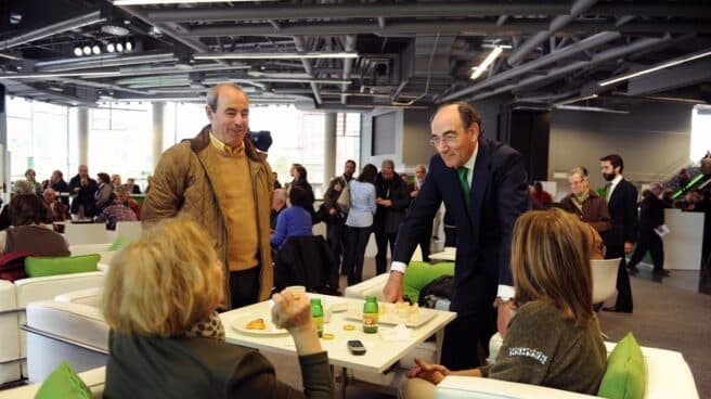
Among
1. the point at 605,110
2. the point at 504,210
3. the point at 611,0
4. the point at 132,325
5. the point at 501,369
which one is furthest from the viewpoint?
the point at 605,110

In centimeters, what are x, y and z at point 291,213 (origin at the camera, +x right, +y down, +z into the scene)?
(-60, 13, 524)

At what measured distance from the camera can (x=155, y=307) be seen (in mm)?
1202

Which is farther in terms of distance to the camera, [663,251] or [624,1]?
[663,251]

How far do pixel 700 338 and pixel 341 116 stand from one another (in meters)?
14.2

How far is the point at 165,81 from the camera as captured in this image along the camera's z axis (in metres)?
14.8

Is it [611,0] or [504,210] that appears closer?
[504,210]

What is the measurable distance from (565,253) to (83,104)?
59.5 feet

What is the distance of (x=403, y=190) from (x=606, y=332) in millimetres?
2957

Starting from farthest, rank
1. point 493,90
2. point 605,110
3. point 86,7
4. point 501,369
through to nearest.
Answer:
point 605,110
point 493,90
point 86,7
point 501,369

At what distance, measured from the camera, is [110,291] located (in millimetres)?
1250

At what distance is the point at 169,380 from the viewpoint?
1.20 m

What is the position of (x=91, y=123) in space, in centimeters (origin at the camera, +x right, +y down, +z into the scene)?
(-864, -250, 1842)

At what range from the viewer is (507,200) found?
7.24ft

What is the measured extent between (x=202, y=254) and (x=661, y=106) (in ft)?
60.3

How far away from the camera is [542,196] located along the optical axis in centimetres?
920

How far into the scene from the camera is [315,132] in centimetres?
1925

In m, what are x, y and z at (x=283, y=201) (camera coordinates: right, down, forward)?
(-0.84, 0.02, 6.55)

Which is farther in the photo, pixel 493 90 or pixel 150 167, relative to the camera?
pixel 150 167

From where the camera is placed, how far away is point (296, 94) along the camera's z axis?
1573cm

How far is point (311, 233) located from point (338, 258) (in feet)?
8.18

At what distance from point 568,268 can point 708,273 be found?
932 centimetres

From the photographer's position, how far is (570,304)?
1.62m
